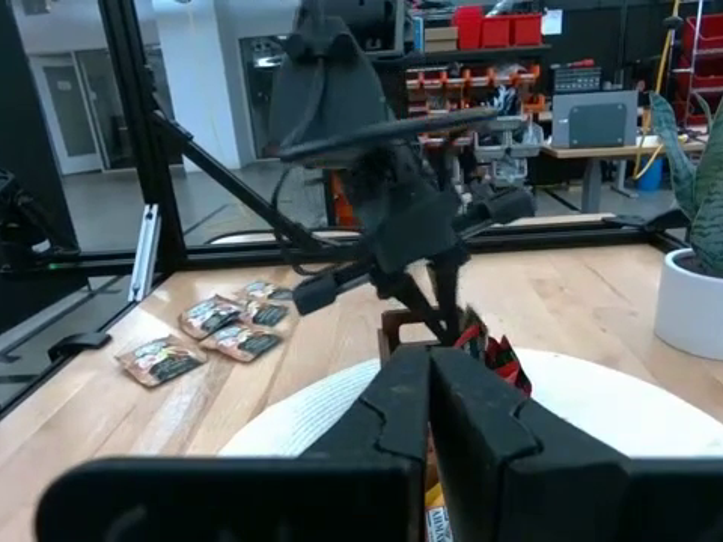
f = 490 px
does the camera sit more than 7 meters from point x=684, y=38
No.
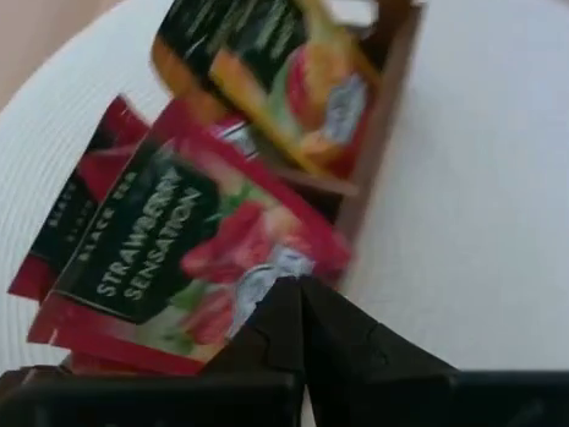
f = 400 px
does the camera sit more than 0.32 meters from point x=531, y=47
No.
